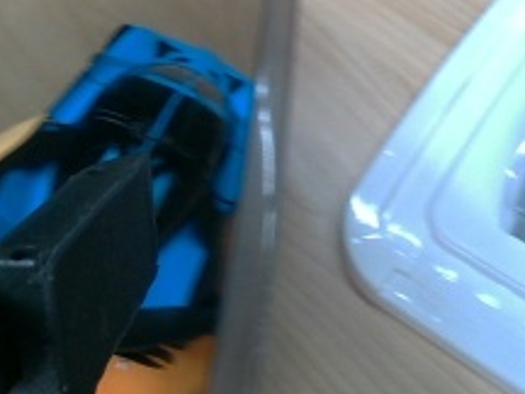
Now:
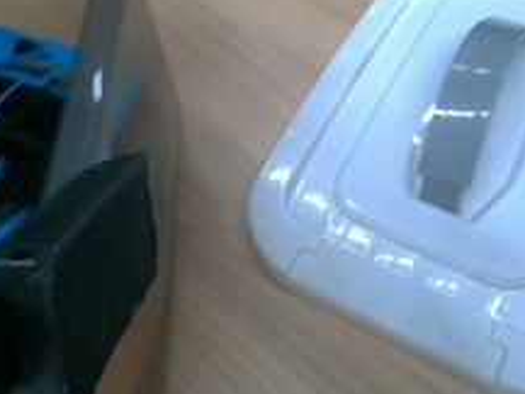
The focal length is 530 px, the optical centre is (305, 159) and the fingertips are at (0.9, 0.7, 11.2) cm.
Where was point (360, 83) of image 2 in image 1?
[458, 108]
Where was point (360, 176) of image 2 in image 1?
[455, 203]
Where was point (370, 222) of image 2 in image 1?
[462, 251]
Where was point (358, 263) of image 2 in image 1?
[448, 291]
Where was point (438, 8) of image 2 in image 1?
out of view
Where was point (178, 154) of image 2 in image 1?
[279, 160]
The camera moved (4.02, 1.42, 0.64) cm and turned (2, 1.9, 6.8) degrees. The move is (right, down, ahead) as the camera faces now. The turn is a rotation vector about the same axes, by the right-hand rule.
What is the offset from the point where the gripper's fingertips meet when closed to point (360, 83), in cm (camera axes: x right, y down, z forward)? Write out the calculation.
In image 1: (458, 108)
Lens distortion: small
With the camera's turn undone = (458, 108) rotated by (-2, -1.9, -6.8) degrees = (433, 110)
Shift in x = 433 - 360 = 73 px
Pixels from centre = 433 - 305 = 128 px
Depth = (focal length * move right - pixels from centre * move ahead) / shift = (530 * 4.02 - 128 * 0.64) / 73 = (2130.6 - 81.92) / 73 = 2048.68 / 73 = 28.1 cm
Right of the camera = (x - centre x) * depth / focal length = (360 - 305) * 28.1 / 530 = 2.9 cm
Down from the camera = (y - centre y) * depth / focal length = (83 - 159) * 28.1 / 530 = -4.0 cm
From the fingertips = (right, down, depth) - fingertips = (2.9, -4.0, 28.1) - (0.9, 0.7, 11.2) = (2.0, -4.7, 16.9) cm
Is that point where the fingertips would close? no
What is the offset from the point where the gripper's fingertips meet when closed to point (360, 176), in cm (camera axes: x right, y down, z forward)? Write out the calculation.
In image 1: (455, 203)
Lens distortion: small
With the camera's turn undone = (455, 203) rotated by (-2, -1.9, -6.8) degrees = (442, 204)
Shift in x = 442 - 360 = 82 px
Pixels from centre = 442 - 305 = 137 px
Depth = (focal length * move right - pixels from centre * move ahead) / shift = (530 * 4.02 - 137 * 0.64) / 82 = (2130.6 - 87.68) / 82 = 2042.92 / 82 = 24.9 cm
Right of the camera = (x - centre x) * depth / focal length = (360 - 305) * 24.9 / 530 = 2.6 cm
Down from the camera = (y - centre y) * depth / focal length = (176 - 159) * 24.9 / 530 = 0.8 cm
From the fingertips = (right, down, depth) - fingertips = (2.6, 0.8, 24.9) - (0.9, 0.7, 11.2) = (1.7, 0.1, 13.7) cm
Is that point where the fingertips would close? no
